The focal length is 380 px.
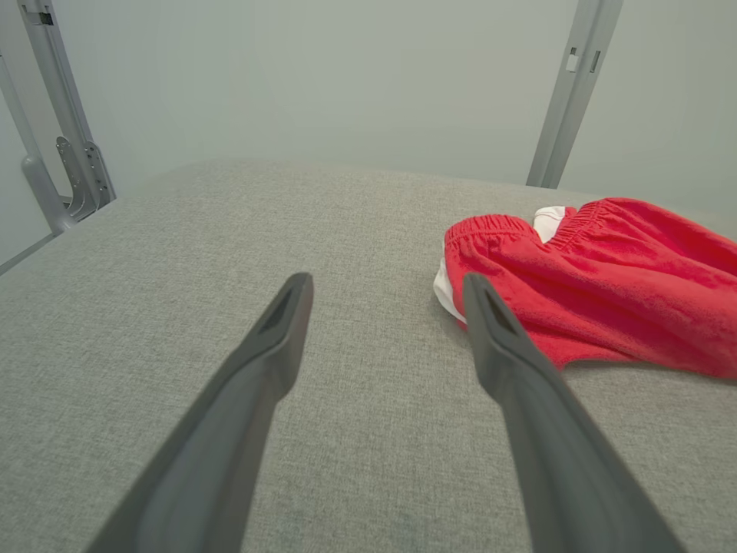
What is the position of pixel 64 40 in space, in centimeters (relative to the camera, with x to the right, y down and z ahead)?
(-60.1, -46.7, 70.2)

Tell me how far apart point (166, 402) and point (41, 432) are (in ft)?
0.194

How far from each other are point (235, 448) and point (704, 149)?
0.923m

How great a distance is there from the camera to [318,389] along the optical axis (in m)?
0.204

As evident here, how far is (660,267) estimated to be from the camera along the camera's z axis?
241 millimetres

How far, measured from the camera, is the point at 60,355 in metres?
0.215

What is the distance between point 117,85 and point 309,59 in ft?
1.353

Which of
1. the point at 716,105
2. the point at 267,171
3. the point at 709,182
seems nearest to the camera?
the point at 267,171

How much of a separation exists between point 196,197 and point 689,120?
825 mm

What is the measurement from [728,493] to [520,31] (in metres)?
0.670

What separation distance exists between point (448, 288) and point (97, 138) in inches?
37.02

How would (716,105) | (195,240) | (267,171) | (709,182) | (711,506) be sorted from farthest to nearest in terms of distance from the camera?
(709,182) > (716,105) > (267,171) > (195,240) > (711,506)

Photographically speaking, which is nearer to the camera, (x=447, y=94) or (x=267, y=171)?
(x=267, y=171)

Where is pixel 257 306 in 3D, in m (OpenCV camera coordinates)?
(-0.073, 0.019, 0.247)

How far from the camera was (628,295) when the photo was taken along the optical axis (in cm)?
20.1

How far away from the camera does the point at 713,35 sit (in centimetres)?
56.1

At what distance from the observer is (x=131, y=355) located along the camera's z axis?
0.216m

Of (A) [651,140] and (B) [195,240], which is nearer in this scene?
(B) [195,240]

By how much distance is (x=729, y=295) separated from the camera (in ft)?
0.653

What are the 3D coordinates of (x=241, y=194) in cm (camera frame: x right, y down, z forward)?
(-12.9, -8.3, 37.7)

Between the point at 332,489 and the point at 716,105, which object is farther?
the point at 716,105

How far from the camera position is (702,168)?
681 mm

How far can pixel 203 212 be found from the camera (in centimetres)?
34.7
